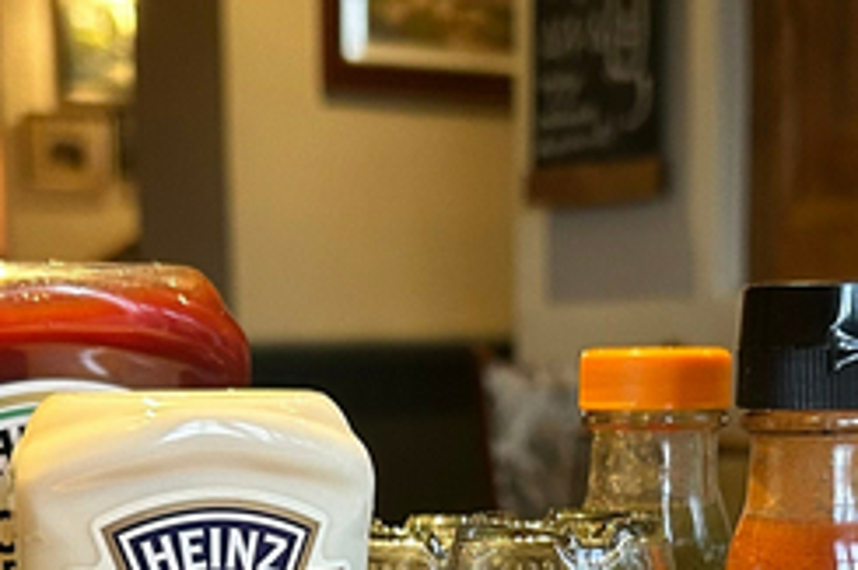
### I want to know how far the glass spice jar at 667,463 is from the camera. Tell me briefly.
71.1 centimetres.

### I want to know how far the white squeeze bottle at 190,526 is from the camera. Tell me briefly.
60.0 centimetres.

